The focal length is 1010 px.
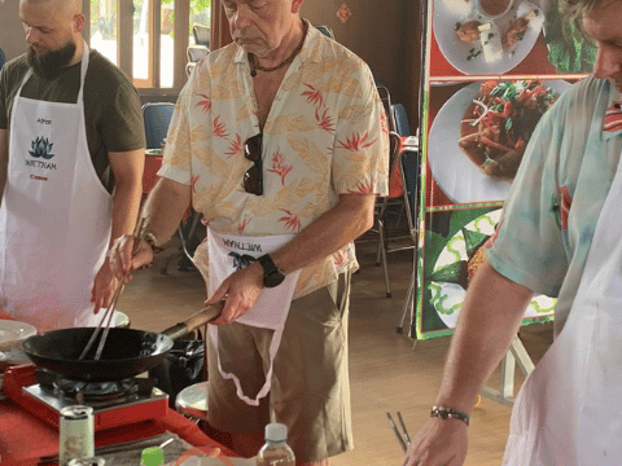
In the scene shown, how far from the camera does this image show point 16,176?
363 centimetres

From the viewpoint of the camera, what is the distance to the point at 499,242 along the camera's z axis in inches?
73.3

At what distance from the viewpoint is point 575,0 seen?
1.59 meters

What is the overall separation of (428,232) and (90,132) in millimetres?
1366

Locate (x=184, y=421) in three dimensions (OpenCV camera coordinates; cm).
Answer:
(-27, 40, 212)

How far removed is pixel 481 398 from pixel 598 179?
3410mm

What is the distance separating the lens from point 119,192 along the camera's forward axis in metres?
3.47

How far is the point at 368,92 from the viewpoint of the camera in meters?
2.61

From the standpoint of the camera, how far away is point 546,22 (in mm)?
4008

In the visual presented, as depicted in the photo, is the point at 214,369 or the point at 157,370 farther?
the point at 157,370

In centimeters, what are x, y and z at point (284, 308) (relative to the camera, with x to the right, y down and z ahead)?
(-7, 20, 263)

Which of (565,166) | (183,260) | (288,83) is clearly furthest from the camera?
(183,260)

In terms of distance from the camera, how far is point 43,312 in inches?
143

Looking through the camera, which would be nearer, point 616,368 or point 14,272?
point 616,368

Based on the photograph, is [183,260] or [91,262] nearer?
[91,262]

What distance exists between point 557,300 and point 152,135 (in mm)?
5876

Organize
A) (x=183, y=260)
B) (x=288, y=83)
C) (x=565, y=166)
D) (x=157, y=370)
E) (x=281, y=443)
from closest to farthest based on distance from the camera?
(x=281, y=443) < (x=565, y=166) < (x=288, y=83) < (x=157, y=370) < (x=183, y=260)

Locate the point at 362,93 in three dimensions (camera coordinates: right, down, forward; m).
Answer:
(0.13, -0.36, 2.59)

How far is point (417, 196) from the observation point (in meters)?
3.96

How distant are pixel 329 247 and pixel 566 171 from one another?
887mm

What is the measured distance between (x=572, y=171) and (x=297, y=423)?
1213 millimetres

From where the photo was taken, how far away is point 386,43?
10.8 metres

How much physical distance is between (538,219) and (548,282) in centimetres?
12
